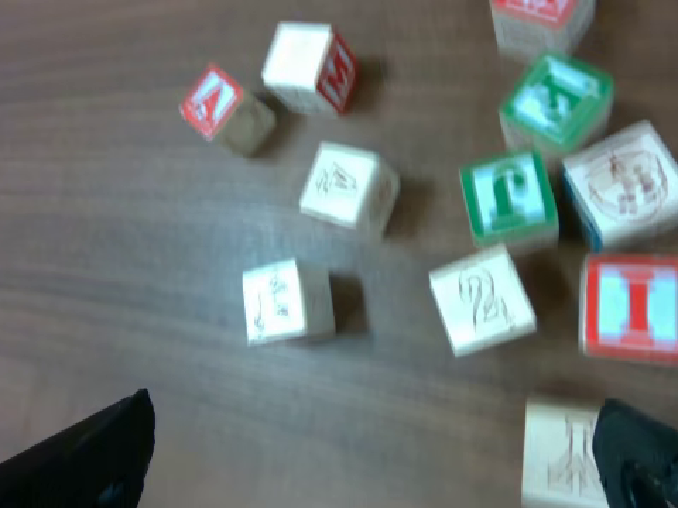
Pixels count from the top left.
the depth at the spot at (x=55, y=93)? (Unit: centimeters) 34.6
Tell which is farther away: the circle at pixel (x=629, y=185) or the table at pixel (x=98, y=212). table
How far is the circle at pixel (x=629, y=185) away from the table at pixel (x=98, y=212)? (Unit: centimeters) 29.3
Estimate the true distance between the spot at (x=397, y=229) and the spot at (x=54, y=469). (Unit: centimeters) 16.3
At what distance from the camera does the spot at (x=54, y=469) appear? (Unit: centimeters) 7.0
